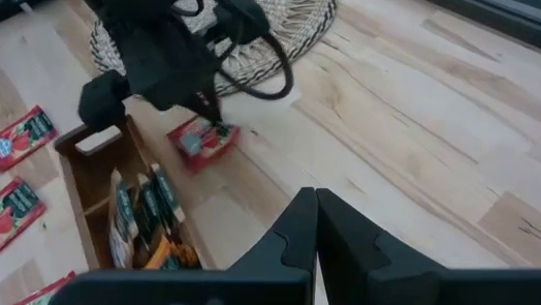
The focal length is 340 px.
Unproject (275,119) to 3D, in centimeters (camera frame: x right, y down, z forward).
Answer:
(0.5, -3.6, 36.3)

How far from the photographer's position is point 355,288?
6.6 cm

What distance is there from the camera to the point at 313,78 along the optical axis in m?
0.386

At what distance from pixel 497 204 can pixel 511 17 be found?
23.2 cm

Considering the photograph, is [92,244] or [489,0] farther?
[489,0]

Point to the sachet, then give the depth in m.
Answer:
(197,147), 0.359 m

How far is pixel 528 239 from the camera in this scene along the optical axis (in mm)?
259

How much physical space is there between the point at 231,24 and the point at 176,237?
7.36 inches

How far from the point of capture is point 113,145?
0.359 m

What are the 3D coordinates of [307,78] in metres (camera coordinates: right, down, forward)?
(0.043, -0.087, 0.388)

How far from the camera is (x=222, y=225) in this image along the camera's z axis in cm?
30.9

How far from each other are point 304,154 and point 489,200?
168 millimetres

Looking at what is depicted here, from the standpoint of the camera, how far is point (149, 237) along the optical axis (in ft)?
0.879

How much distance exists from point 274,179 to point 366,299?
265mm

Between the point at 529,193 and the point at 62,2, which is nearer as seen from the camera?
the point at 529,193

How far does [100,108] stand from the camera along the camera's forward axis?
306 mm

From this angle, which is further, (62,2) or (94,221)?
(62,2)

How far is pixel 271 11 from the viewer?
1.504 ft
